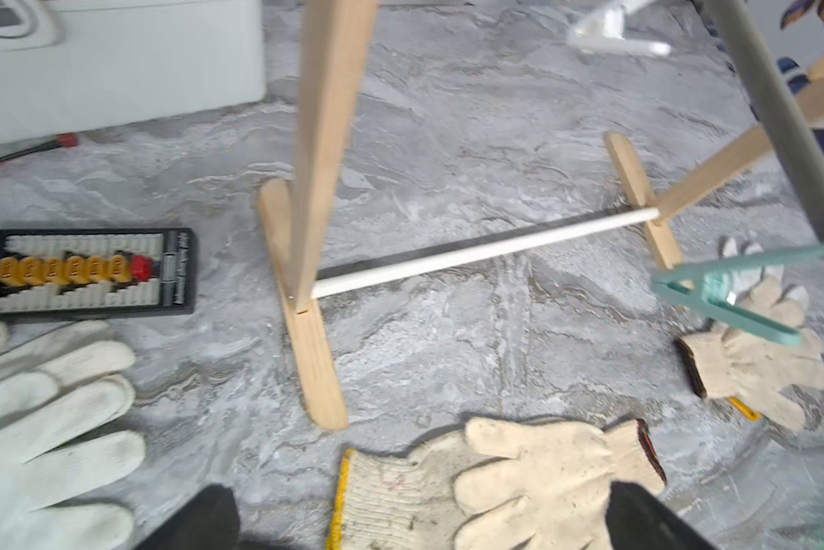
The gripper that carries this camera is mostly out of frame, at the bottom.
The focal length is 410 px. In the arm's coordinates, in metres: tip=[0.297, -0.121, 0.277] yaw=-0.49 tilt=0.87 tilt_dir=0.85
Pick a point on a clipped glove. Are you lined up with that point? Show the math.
Clipped glove: at (540, 493)
Spot straight below the gripper: (341, 466)
Error right in the picture ≈ 0.175 m
Error up in the picture ≈ -0.022 m
Picture right, in the arm's axes = (cos(yaw), sin(yaw)) = (cos(-0.49), sin(-0.49)) = (0.882, -0.471)
Picture up, in the arm's axes = (-sin(yaw), cos(yaw)) = (0.471, 0.882)
Move = error right * picture right + error up * picture up = 0.175 * (0.882, -0.471) + (-0.022) * (0.471, 0.882) = (0.144, -0.102) m
Goal = tip + move = (0.297, -0.121) + (0.144, -0.102) = (0.441, -0.223) m
Length of the move = sqrt(0.144^2 + (-0.102)^2) = 0.176 m
Lined up (within 0.02 m)? 0.176 >= 0.02, so no
